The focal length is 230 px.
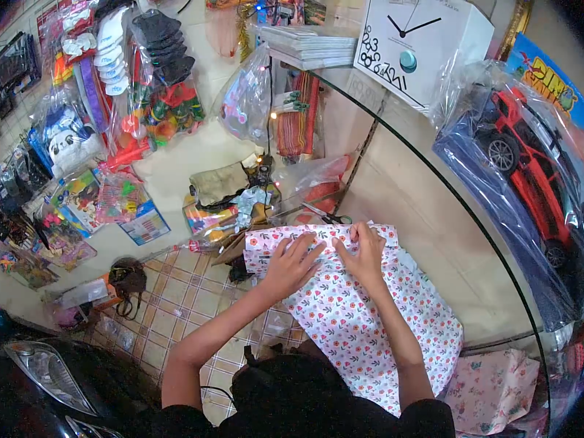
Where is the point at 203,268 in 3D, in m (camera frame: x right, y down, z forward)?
(-0.606, 0.344, 1.439)

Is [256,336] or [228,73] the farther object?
[256,336]

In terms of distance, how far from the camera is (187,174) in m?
2.112

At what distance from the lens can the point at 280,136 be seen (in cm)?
64.0

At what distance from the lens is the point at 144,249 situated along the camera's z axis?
51.15 inches

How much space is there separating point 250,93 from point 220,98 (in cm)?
16.1

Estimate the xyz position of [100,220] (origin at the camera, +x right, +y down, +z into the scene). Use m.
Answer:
(-0.928, 0.008, 0.794)

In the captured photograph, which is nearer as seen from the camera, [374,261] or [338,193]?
[374,261]

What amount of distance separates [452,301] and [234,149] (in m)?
1.163

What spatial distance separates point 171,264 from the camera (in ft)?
4.800

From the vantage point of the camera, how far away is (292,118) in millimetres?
570

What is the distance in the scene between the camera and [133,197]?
84.7cm

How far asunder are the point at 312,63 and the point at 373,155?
1.137 feet

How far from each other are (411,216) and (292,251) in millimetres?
326

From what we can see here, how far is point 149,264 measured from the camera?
1.348 meters

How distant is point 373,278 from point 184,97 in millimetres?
731

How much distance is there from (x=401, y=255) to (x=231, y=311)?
0.459 m

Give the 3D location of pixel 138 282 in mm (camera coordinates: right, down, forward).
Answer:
(-1083, 454, 1272)

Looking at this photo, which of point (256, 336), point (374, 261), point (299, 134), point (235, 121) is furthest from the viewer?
point (256, 336)

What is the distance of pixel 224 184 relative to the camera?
3.575ft

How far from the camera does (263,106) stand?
596 mm

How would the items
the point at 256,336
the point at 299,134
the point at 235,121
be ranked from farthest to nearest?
the point at 256,336
the point at 235,121
the point at 299,134
